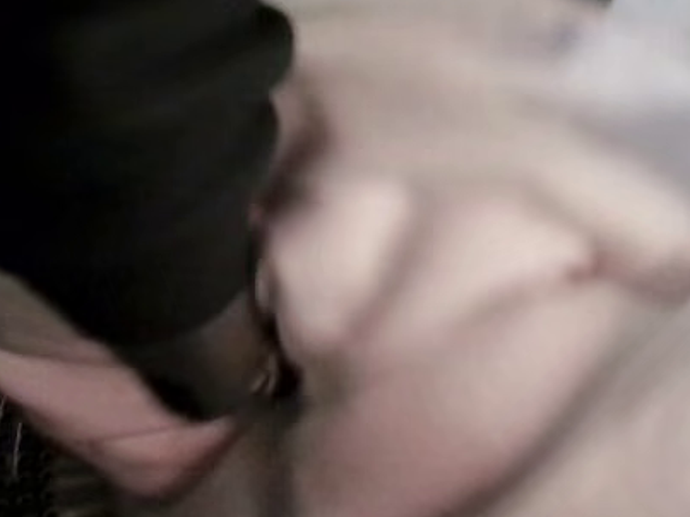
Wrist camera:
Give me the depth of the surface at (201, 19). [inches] 2.6 in
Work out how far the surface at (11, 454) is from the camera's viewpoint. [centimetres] 44.8 cm
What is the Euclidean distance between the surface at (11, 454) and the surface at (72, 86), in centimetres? 49.5 cm
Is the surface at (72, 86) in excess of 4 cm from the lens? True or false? True
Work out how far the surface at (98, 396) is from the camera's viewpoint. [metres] 0.099 m
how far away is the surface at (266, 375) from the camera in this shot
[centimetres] 10.1 cm
